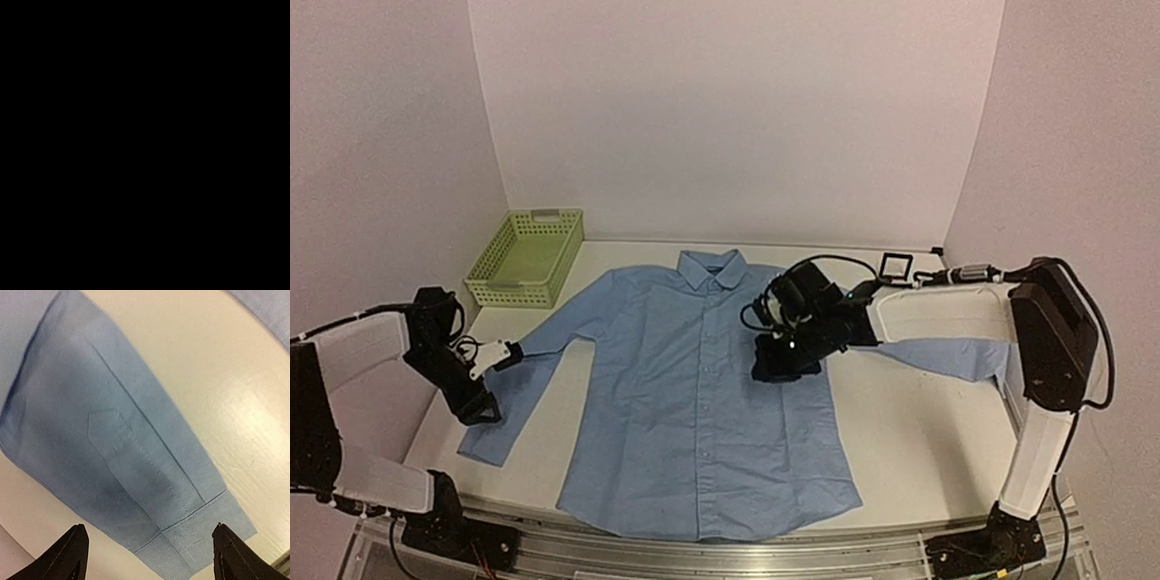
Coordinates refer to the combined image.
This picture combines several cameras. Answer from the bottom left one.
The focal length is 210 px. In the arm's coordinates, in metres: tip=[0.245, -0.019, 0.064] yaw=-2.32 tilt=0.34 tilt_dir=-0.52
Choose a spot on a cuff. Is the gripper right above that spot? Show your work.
Cuff: at (198, 532)
Where the gripper would land: (156, 491)
Gap right in the picture ~ 0.036 m
Gap up in the picture ~ -0.039 m
Picture right, in the arm's axes = (cos(yaw), sin(yaw)) = (cos(-2.32), sin(-2.32)) = (-0.681, -0.732)
Picture up, in the arm's axes = (-sin(yaw), cos(yaw)) = (0.732, -0.681)
Move = gap right * picture right + gap up * picture up = 0.036 * (-0.681, -0.732) + (-0.039) * (0.732, -0.681) = (-0.053, 0.000) m
New position = tip + move = (0.245, -0.019) + (-0.053, 0.000) = (0.192, -0.019) m
Length of the move = sqrt((-0.053)**2 + 0.000**2) = 0.053 m
Lined up (within 0.02 m)? 0.053 >= 0.02, so no
